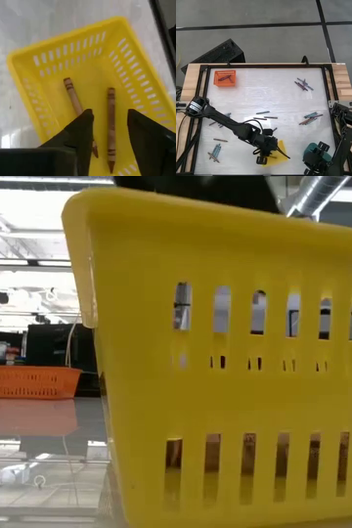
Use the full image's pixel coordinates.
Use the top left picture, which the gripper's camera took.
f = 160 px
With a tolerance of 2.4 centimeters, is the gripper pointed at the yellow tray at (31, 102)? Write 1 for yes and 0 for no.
0
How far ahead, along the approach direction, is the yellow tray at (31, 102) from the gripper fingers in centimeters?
1.5
